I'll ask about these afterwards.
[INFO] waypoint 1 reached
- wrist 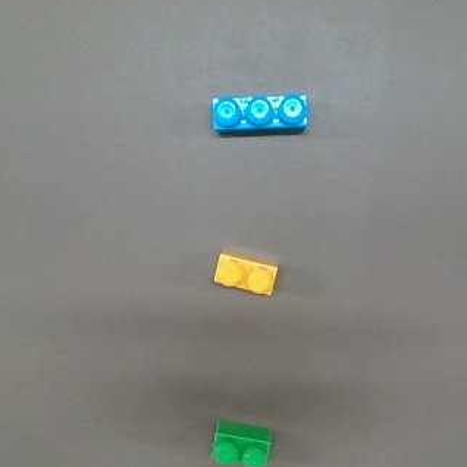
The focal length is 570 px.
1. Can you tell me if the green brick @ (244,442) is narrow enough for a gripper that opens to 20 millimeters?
No
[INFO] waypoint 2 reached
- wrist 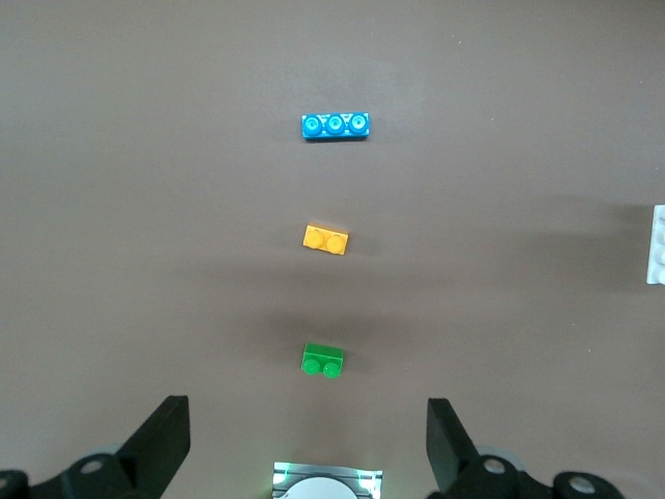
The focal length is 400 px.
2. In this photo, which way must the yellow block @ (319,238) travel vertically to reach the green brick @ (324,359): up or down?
down
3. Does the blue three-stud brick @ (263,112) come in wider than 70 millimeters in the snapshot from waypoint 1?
No
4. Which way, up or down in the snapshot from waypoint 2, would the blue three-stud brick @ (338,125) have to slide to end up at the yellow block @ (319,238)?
down
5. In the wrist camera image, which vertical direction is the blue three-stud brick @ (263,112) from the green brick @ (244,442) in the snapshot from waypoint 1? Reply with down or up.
up
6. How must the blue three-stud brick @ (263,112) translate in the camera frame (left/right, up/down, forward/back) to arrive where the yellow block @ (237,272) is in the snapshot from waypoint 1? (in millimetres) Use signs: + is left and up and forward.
[27, -156, 39]
